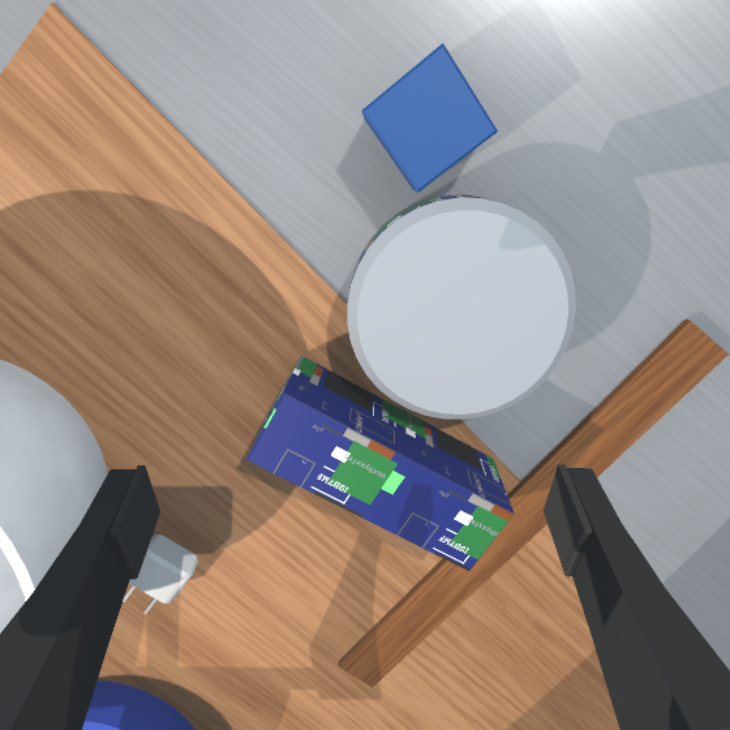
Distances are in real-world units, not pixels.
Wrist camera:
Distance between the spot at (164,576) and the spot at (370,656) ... 4.7 inches
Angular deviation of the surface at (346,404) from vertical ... 0°
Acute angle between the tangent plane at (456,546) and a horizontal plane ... 0°
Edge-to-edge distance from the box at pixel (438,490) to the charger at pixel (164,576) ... 3.5 inches
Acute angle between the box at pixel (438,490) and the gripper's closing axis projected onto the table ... 29°
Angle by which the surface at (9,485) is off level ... 80°
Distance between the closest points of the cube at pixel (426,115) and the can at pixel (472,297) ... 0.2 inches
